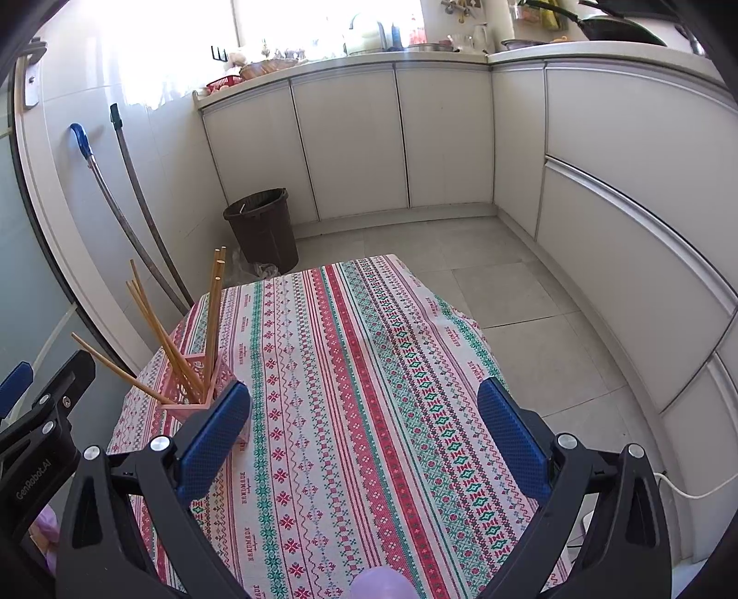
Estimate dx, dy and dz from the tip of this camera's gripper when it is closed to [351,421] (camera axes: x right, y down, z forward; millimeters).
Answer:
(-16, 102, 188)

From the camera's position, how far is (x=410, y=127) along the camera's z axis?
0.965 metres

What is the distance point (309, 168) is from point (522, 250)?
0.934 metres

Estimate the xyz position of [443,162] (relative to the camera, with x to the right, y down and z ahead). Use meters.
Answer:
(0.335, -0.600, 1.064)

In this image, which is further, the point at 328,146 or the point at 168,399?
the point at 328,146

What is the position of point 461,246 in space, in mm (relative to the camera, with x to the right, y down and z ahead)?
(392, -234, 1079)

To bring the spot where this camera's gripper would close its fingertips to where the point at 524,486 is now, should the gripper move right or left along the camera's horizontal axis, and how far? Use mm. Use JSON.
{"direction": "right", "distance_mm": 49}

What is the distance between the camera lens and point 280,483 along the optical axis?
0.861 feet

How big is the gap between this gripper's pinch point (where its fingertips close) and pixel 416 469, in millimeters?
197

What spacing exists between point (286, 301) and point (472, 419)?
367mm

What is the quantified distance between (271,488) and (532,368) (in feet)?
2.087

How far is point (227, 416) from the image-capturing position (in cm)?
9.0

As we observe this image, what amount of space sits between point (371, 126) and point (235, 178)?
0.622 meters

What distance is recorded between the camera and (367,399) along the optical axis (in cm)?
33.8

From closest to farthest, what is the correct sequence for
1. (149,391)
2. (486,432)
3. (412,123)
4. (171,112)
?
(149,391), (486,432), (171,112), (412,123)

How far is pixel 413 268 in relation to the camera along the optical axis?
100.5cm

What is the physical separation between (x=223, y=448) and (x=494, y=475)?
0.891ft

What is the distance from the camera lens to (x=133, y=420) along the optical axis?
33.0 centimetres

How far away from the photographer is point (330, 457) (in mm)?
284

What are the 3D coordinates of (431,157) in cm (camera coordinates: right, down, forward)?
(27.9, -61.3, 105.2)

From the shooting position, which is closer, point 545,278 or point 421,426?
point 421,426

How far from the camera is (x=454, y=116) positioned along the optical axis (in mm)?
926

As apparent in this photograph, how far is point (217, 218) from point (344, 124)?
2.117 ft

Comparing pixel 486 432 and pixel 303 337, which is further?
pixel 303 337

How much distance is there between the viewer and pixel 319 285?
1.725 feet

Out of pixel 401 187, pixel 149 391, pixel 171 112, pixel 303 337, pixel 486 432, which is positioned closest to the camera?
pixel 149 391

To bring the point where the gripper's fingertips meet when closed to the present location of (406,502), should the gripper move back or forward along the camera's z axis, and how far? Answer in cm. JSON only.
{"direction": "forward", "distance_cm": 10.3}
